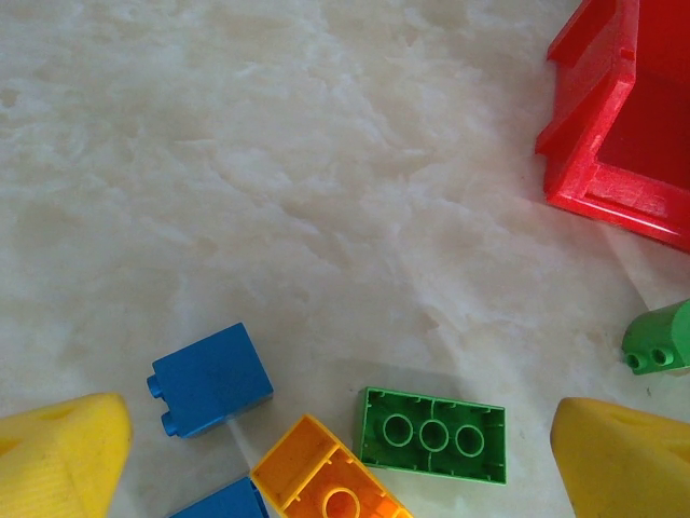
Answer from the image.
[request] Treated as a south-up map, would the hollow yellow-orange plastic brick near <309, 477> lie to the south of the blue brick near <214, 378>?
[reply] no
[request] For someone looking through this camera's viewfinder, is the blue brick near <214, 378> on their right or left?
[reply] left
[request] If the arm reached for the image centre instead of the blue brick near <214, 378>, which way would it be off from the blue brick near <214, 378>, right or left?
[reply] right
